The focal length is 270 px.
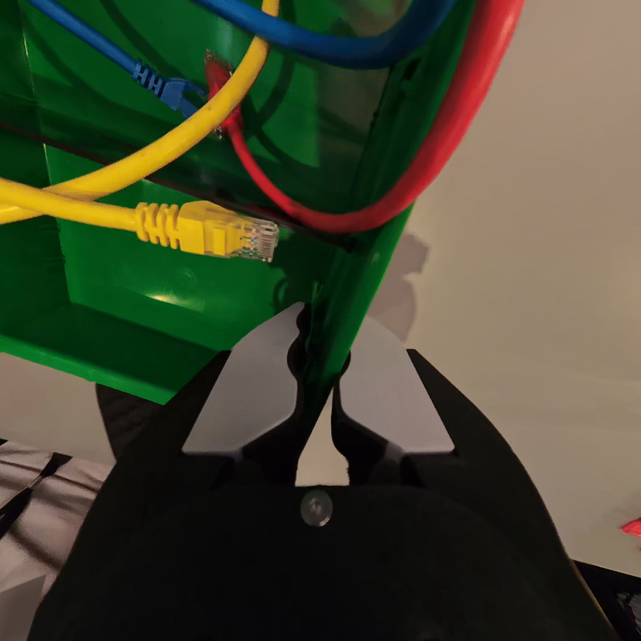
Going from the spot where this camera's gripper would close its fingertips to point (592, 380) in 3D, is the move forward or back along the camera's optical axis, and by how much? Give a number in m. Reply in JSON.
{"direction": "forward", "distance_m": 0.042}

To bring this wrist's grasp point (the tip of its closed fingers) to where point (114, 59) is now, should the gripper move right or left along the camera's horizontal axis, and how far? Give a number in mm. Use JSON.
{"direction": "left", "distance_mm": 86}

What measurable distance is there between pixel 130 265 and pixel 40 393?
8.40 inches

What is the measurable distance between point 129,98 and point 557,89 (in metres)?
0.207

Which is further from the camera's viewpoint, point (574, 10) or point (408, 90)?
point (574, 10)

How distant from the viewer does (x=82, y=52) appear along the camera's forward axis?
0.132 metres

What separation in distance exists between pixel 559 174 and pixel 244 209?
0.158 m

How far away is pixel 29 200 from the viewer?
0.261 feet

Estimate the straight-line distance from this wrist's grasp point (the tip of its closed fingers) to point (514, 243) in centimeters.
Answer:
11.9

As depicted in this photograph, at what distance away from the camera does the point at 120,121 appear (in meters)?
0.145

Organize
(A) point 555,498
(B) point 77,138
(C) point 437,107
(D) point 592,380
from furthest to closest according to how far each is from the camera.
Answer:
(A) point 555,498 → (D) point 592,380 → (B) point 77,138 → (C) point 437,107

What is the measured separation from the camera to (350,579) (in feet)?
0.137

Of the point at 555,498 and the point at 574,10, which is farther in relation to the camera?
the point at 555,498

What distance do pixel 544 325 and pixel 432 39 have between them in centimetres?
17.2

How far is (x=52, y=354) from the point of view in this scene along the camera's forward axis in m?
0.175

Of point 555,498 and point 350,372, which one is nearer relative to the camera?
point 350,372

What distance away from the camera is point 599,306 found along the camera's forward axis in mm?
164

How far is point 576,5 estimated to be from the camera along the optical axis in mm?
111

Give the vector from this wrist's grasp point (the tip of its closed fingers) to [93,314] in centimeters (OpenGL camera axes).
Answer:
(-17.0, -0.3, -5.9)

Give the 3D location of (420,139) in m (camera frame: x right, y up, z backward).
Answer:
(0.026, 0.046, -0.069)

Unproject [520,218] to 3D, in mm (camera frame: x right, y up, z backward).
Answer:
(110, 56, -148)

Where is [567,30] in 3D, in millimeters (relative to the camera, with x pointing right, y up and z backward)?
(105, 123, -114)

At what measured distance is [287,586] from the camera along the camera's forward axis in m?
0.041

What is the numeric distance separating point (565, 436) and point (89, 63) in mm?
386

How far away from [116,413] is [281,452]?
0.829 ft

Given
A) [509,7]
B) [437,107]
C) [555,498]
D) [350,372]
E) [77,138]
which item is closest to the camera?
[509,7]

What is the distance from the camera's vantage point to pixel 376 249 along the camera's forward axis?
0.077m
